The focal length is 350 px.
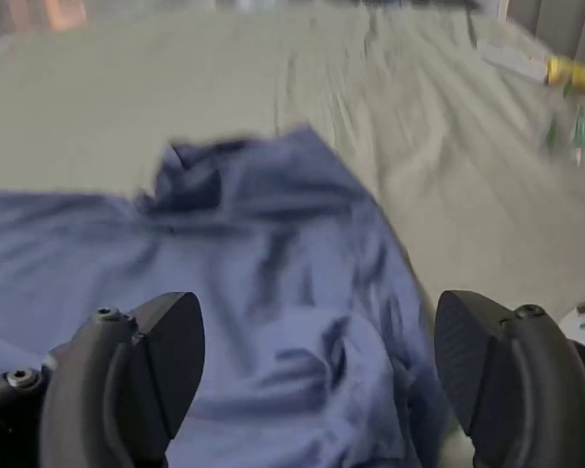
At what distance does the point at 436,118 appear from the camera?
1.338 ft

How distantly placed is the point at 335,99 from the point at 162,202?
0.892ft

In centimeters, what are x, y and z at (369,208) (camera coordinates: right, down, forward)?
(7.0, -2.2, 31.2)

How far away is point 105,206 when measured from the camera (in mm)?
329

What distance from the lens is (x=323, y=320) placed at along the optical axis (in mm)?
258

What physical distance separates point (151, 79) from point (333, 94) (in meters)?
0.300

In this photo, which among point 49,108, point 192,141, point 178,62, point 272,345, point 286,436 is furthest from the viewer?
point 178,62

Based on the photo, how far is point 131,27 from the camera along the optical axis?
2.261 ft

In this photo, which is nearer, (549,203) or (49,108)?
(549,203)

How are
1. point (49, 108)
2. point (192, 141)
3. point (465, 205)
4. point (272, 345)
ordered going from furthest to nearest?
point (49, 108)
point (192, 141)
point (465, 205)
point (272, 345)

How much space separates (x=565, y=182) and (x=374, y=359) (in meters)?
0.315

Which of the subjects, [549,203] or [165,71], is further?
[165,71]

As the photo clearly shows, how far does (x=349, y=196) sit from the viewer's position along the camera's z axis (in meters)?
0.318

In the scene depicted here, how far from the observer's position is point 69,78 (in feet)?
1.721

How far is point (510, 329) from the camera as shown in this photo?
0.075m

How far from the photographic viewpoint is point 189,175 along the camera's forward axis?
1.036 feet

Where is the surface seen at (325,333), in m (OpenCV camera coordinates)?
(0.023, 0.073, 0.250)

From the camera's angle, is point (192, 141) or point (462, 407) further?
point (192, 141)

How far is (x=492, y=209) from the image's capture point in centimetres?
31.3

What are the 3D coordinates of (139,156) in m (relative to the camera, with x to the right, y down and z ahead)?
(-0.182, -0.083, 0.379)

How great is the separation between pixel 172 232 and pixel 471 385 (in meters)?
0.276

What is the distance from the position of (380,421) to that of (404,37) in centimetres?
66.6

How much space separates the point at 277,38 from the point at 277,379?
592 millimetres
